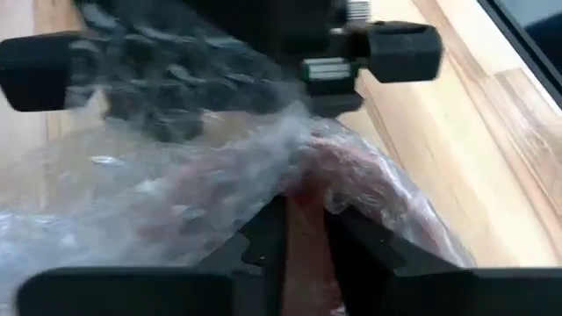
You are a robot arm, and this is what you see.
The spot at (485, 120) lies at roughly 21.2 cm from the camera.
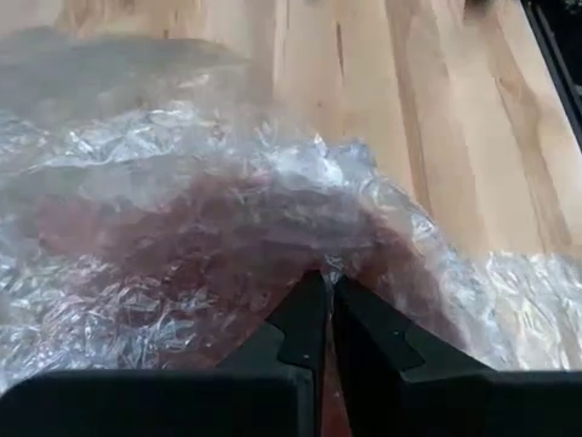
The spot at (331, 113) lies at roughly 23.9 cm from the camera.
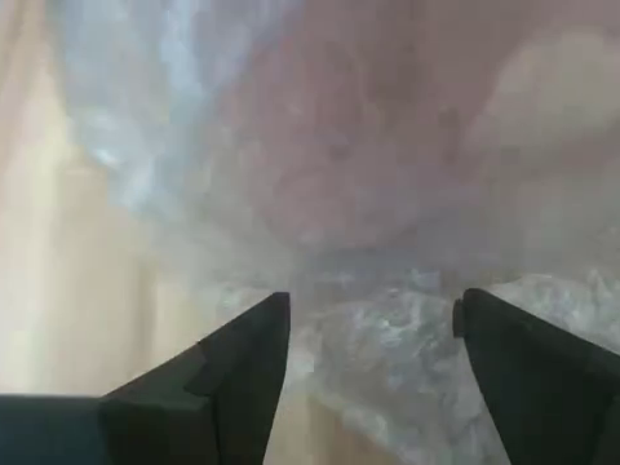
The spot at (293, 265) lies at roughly 14.4 cm from the camera.
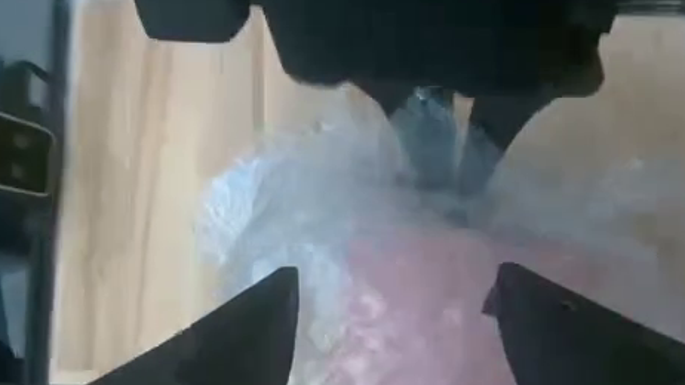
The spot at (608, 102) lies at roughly 23.5 cm from the camera.
